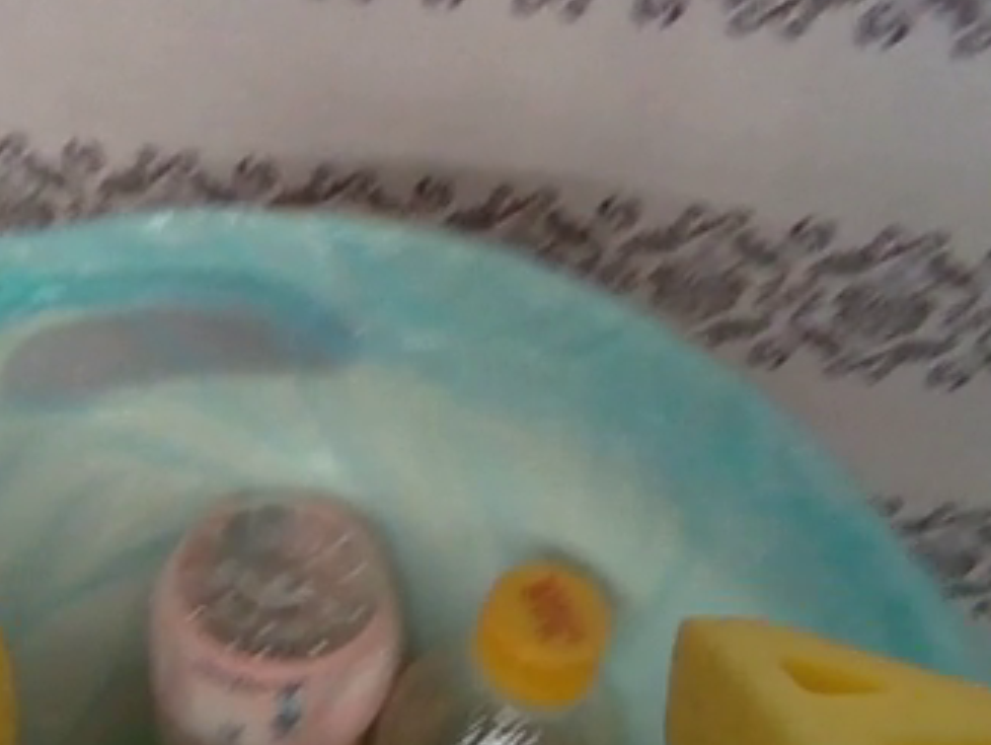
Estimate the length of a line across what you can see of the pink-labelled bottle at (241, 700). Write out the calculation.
Real span ≈ 5.6 cm
Edges: (154, 673), (363, 738)
Apparent span = sqrt((363 - 154)^2 + (738 - 673)^2) = 219 px
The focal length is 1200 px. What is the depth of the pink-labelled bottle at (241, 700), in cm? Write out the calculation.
Distance = focal length * real span / apparent span = 1200 * 5.6 / 219 = 30.7 cm
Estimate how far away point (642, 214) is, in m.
0.380
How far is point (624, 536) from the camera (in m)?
0.274
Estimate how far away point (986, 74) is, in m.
0.326
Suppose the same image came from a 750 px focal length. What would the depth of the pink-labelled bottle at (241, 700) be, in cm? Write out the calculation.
Distance = focal length * real span / apparent span = 750 * 5.6 / 219 = 19.2 cm
